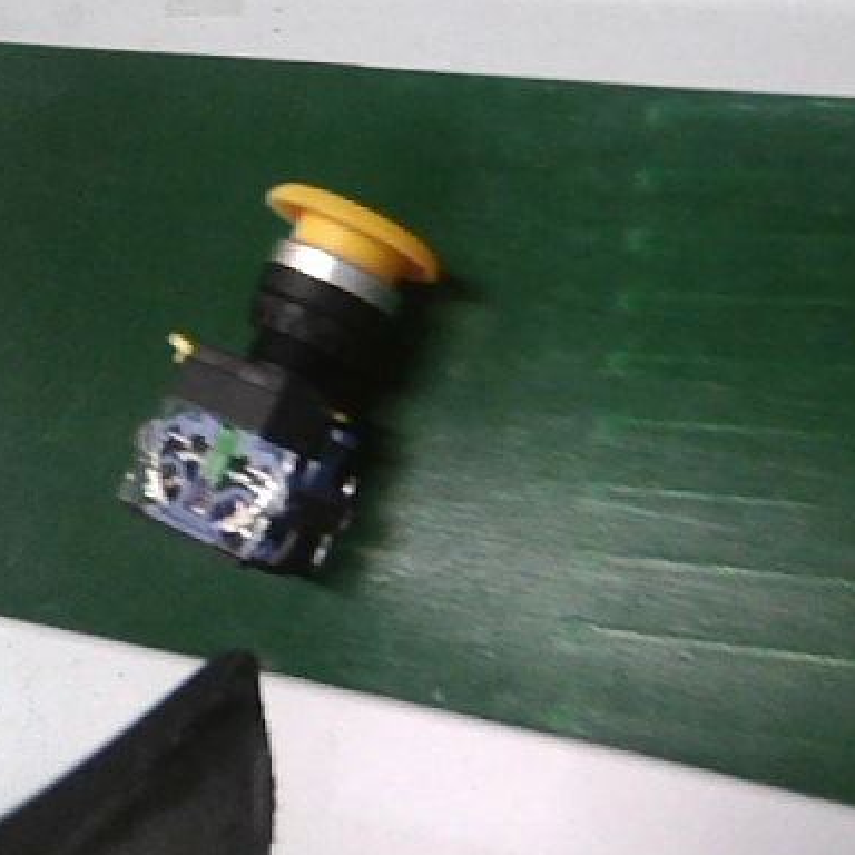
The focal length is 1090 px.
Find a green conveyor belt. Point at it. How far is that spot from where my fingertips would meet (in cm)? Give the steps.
Where the fingertips would meet: at (613, 727), depth: about 11.7 cm
Green conveyor belt: at (782, 386), depth: about 23.3 cm
Ahead = object depth - fingertip depth = 23.3 - 11.7 = 11.6 cm
Right of the fingertips: about 3.9 cm
Down from the fingertips: about -4.0 cm
Straight-line distance = sqrt(ahead^2 + right^2 + down^2) = sqrt(11.6^2 + 3.9^2 + (-4.0)^2) = 12.9 cm
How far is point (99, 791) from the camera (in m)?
0.08
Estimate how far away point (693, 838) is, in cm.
21.5
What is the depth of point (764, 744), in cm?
21.5
